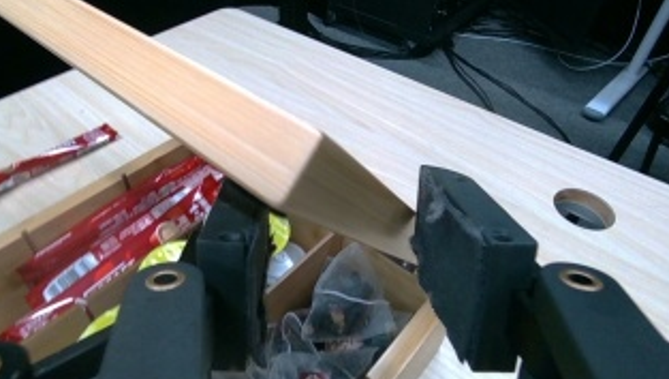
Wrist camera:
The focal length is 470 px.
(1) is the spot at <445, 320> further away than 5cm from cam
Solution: yes
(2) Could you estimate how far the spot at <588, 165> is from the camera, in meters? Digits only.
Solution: 0.469
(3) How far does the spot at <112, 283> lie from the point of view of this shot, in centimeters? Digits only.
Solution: 25.6
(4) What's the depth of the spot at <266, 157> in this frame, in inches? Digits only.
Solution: 2.7
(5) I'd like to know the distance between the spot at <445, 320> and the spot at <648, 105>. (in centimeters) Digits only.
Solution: 113.5
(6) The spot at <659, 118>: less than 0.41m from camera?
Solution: no
